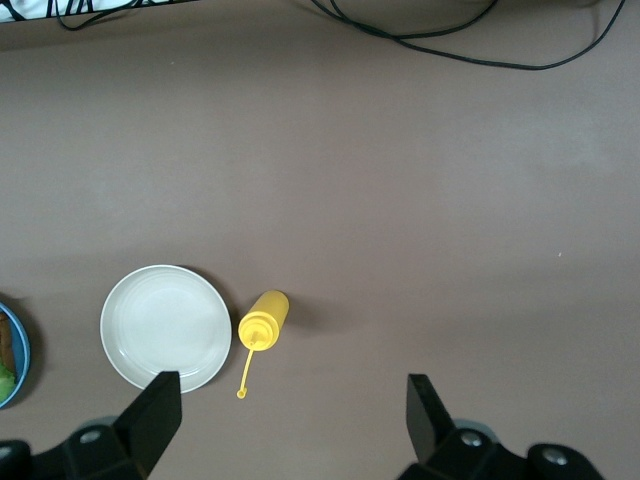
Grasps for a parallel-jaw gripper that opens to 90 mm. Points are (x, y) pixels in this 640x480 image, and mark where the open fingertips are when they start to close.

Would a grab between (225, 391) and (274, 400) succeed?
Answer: No

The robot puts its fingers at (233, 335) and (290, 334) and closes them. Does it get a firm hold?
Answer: Yes

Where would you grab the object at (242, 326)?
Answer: [[231, 326], [288, 341]]

